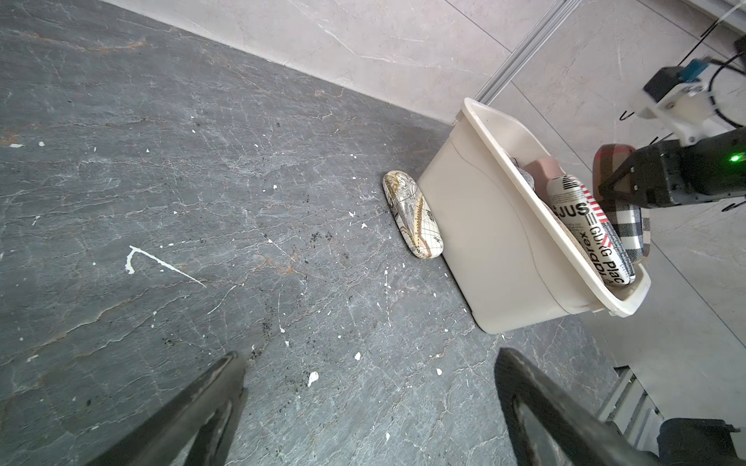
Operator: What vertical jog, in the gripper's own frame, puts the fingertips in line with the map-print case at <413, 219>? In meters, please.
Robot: 0.090 down
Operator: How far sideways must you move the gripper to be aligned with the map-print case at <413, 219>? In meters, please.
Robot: 0.065 right
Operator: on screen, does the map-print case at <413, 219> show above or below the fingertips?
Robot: above
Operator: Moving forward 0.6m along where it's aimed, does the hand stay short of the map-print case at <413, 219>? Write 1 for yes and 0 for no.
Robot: 0
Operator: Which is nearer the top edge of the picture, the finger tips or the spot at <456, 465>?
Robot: the finger tips
